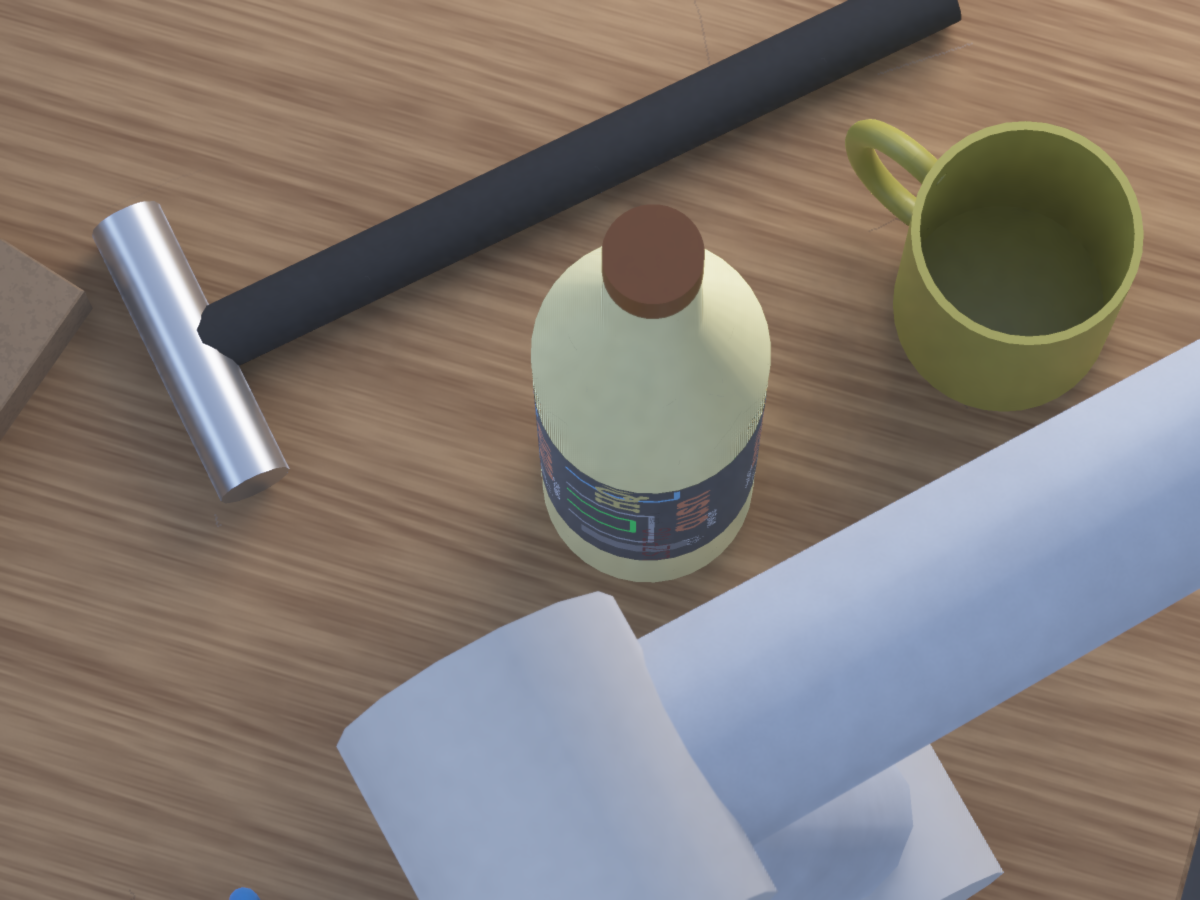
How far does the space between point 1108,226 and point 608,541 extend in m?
0.21

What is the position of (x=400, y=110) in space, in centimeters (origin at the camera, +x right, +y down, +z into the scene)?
(-7.3, -12.5, 151.1)

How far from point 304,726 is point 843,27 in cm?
31.9

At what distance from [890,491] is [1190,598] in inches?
4.48

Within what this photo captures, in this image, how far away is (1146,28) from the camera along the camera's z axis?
1.52 metres

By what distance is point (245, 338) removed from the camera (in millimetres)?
1468

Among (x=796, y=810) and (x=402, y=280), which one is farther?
(x=402, y=280)

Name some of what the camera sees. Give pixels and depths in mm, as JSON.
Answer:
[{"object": "bottle", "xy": [649, 399], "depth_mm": 1261}]

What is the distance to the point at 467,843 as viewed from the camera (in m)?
0.90

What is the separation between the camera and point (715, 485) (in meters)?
1.34

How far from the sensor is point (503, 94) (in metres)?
1.51

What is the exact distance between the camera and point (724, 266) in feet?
4.26

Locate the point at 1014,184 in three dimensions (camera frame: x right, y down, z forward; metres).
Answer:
(0.148, -0.095, 1.470)

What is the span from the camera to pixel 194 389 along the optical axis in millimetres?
1462

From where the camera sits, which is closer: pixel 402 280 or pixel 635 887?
pixel 635 887

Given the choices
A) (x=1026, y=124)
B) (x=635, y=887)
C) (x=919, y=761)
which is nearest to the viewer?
(x=635, y=887)

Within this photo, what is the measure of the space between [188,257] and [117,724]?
0.570 feet

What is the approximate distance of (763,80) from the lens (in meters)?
1.49
